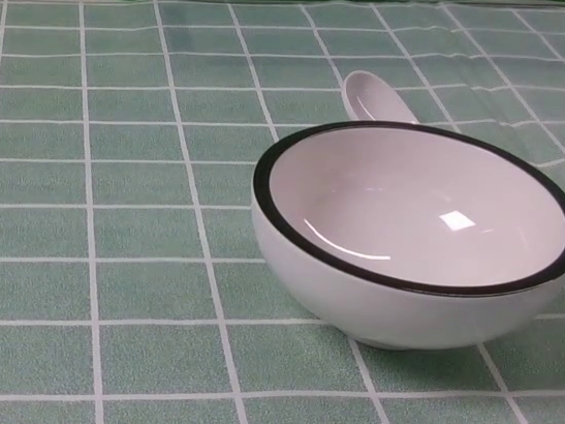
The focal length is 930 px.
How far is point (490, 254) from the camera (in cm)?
34.6
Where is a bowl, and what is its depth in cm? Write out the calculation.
Location: (420, 234)
Edges: (264, 152), (544, 308)
Apparent size = √((544 - 264)² + (308 - 152)²) = 321 px
Physical size ≈ 11.4 cm
Distance from the camera = focal length × physical size / apparent size = 930 × 11.4 / 321 = 33.0 cm
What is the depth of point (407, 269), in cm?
34.9
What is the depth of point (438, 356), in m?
0.34
